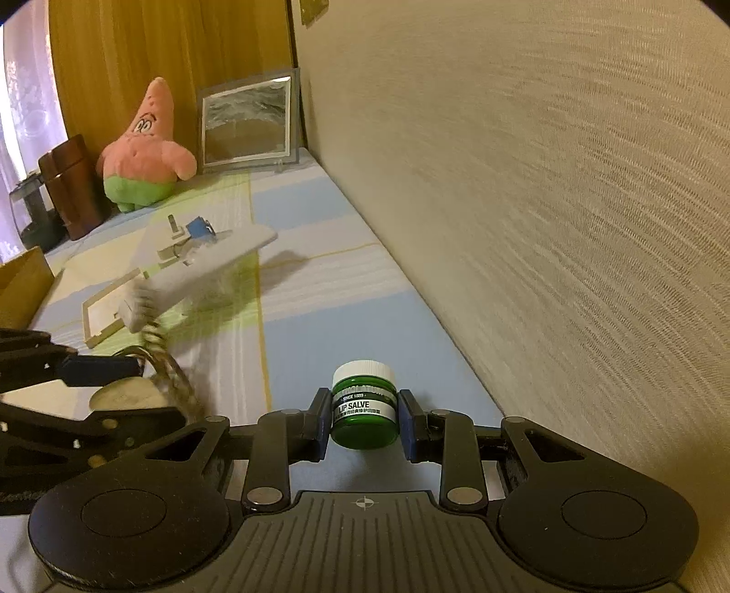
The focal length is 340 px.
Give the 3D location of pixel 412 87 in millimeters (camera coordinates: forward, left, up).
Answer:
(174, -30, 139)

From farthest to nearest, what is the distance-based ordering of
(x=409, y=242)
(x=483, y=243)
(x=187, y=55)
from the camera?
(x=187, y=55), (x=409, y=242), (x=483, y=243)

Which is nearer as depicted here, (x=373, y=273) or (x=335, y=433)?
(x=335, y=433)

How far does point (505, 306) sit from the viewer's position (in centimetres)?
15.4

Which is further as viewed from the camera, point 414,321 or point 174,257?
point 174,257

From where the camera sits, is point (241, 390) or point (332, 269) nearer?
point (241, 390)

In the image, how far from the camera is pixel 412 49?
154mm

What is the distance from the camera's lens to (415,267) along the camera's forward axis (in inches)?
10.17

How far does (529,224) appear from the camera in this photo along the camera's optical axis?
0.397 feet

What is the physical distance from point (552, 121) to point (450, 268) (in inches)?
4.77

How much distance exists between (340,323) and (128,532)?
0.20 metres

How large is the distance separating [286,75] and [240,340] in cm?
46.0

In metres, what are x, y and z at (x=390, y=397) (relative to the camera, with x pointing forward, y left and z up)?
(0.130, -0.011, -0.032)

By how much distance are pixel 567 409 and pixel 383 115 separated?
23.2cm

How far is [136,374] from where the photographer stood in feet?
0.56

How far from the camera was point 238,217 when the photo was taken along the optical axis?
0.40 metres

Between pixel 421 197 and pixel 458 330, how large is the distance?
3.56 inches

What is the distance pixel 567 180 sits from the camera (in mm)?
93

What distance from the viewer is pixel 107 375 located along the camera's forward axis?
0.15 meters

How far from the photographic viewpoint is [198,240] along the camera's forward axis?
301 millimetres

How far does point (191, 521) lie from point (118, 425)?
0.334ft

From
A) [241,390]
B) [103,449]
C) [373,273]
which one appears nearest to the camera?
[103,449]

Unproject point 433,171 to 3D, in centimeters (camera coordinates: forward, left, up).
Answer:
(18.7, -4.2, 8.5)
